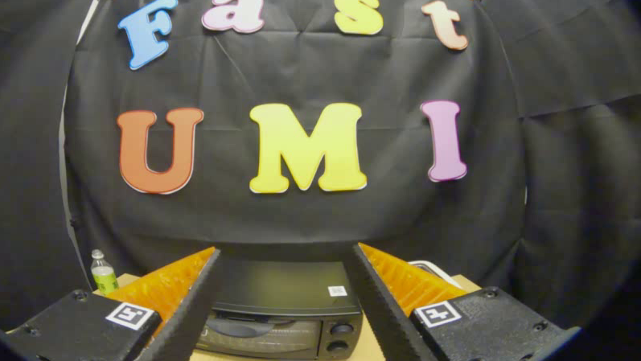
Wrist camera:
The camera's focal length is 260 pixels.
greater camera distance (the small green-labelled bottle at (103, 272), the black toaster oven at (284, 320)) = the small green-labelled bottle
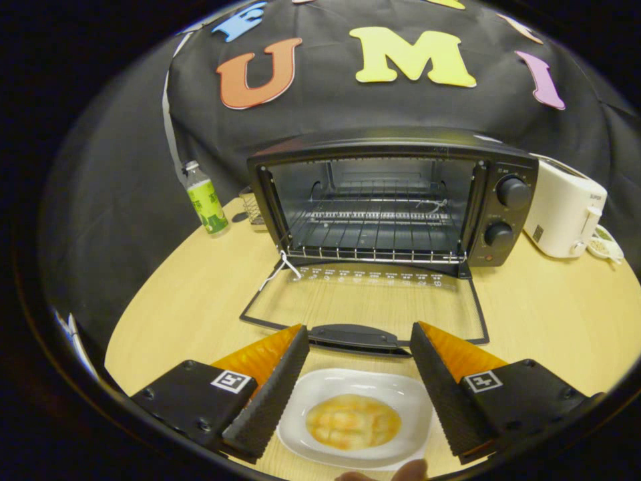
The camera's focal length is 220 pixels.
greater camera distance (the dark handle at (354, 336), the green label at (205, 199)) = the green label
